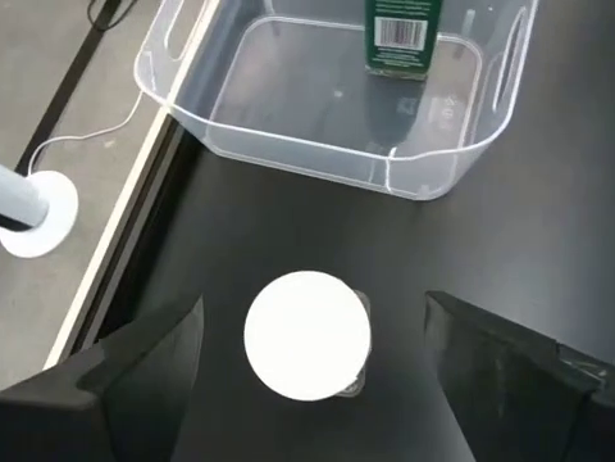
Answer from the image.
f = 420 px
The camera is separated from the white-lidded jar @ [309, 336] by 14.5cm.
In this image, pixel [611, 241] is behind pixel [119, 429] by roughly 18.4cm.
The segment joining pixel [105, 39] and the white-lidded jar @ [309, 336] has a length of 172.5cm.
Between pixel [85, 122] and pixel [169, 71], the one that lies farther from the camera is pixel [85, 122].
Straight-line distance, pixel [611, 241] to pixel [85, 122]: 155.1cm.
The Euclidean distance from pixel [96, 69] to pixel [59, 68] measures 16.9cm.
